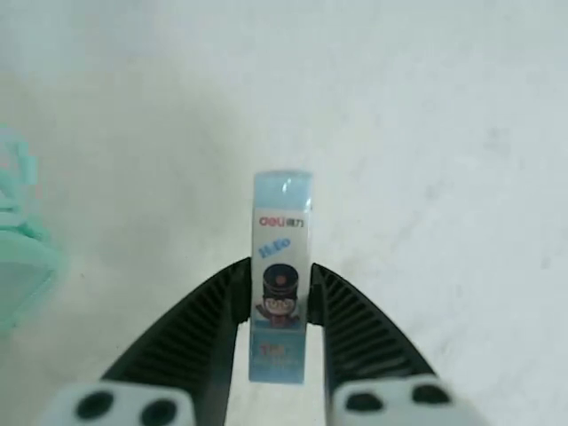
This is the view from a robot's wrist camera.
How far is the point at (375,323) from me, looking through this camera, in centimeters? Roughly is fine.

about 10 centimetres

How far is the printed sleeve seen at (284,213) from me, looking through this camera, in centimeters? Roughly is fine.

about 12 centimetres

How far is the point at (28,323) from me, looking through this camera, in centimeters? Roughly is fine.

about 20 centimetres

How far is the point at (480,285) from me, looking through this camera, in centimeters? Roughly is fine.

about 23 centimetres

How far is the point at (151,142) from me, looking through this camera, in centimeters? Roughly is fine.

about 21 centimetres

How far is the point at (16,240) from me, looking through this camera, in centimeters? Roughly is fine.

about 19 centimetres

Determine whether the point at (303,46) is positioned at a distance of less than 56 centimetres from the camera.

yes

